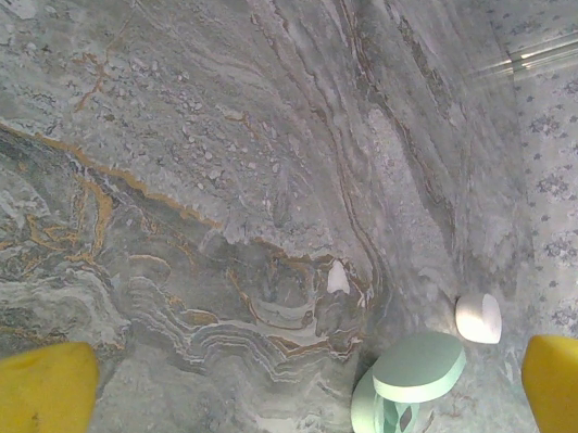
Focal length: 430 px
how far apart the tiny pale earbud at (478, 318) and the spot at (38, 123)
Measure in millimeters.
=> about 342 millimeters
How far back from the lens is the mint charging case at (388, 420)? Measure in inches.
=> about 8.7 inches
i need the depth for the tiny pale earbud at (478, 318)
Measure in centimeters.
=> about 35.0 centimeters
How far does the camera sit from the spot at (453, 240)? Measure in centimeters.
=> about 38.5 centimeters
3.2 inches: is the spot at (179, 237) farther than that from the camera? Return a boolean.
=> true
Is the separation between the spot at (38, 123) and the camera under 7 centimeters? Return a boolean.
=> false
